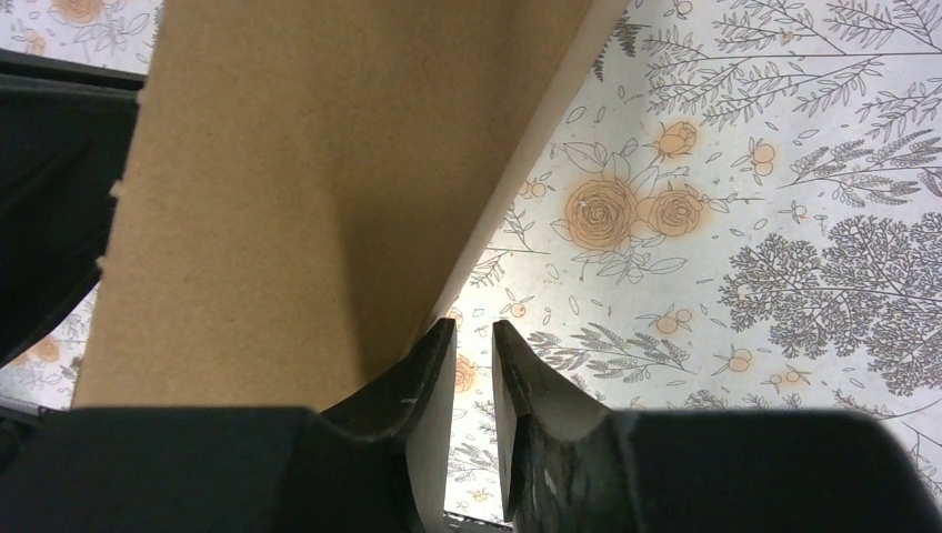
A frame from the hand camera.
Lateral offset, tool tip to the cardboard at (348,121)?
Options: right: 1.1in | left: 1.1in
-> left: 1.1in
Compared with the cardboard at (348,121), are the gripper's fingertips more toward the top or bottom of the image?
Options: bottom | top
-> bottom
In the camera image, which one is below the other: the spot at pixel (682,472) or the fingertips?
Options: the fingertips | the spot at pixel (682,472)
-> the spot at pixel (682,472)
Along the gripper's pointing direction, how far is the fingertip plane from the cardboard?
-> 0.6in
